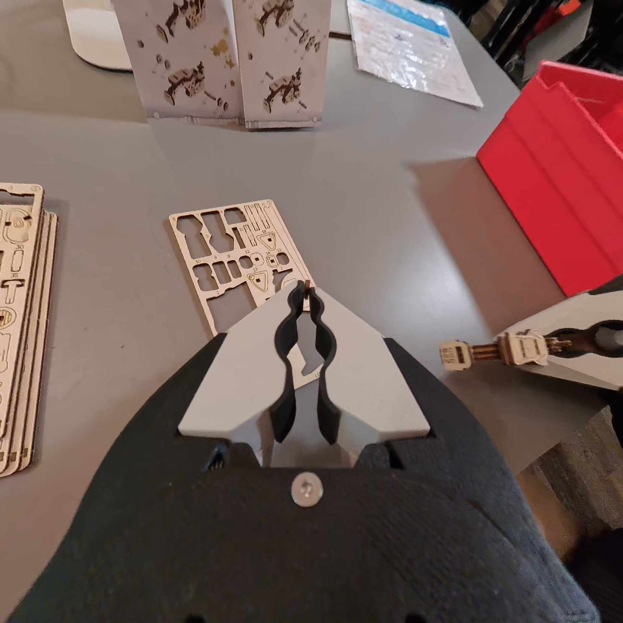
The bench @ (x=354, y=189) is at a depth of 284 millimeters.
Measured from the camera, the point at (x=180, y=81) is 232 millimeters away.
The cut-out sheet @ (x=232, y=256) lies at roughly 213 millimeters from the camera.
The camera is separated from the point at (x=107, y=182) by 211 millimeters.
